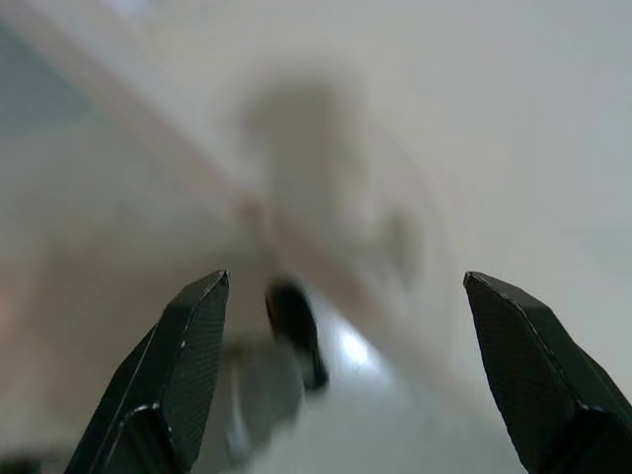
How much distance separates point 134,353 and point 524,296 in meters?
0.08

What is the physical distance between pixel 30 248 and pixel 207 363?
0.97m

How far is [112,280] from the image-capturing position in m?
0.84

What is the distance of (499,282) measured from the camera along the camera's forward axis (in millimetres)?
96

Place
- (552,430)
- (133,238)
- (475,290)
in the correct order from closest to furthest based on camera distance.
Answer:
(552,430), (475,290), (133,238)

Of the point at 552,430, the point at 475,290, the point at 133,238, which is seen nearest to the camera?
the point at 552,430

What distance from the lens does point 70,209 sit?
847 mm

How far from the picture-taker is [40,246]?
0.86 m

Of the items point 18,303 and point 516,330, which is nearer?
point 516,330

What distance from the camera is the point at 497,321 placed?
9.1 centimetres

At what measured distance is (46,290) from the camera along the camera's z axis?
0.86 meters

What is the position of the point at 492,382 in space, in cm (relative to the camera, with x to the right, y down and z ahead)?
(4.2, 3.6, 9.5)

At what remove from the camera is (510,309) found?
8.4cm

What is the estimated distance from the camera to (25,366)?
85.9 cm

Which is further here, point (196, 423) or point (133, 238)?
point (133, 238)

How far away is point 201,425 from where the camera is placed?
0.270 ft

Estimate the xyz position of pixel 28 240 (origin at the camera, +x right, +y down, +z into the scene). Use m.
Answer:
(-0.625, 0.023, 0.863)

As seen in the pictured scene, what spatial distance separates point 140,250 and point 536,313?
83.7 cm

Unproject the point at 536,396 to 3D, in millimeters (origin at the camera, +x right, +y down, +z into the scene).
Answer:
(41, 31, 74)

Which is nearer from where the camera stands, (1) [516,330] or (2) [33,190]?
(1) [516,330]

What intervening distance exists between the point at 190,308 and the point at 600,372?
7.7 cm
